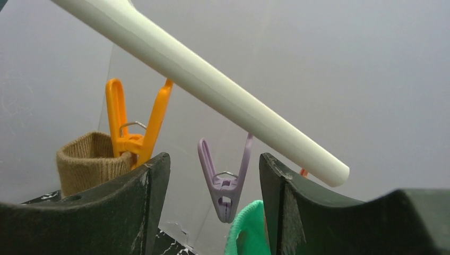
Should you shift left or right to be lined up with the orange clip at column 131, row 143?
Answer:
Measured against the claw, the orange clip at column 131, row 143 lies left.
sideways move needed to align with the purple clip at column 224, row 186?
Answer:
Seen from the wrist camera, the purple clip at column 224, row 186 is offset from the fingertips by 7 millimetres right.
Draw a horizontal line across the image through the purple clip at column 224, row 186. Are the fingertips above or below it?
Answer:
In the image, the fingertips are above the purple clip at column 224, row 186.
